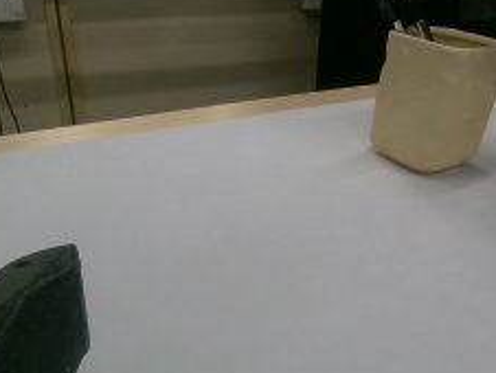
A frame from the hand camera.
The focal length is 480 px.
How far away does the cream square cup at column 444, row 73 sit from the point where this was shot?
Somewhere near 36.8cm.
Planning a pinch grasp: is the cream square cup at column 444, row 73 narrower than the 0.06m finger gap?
no
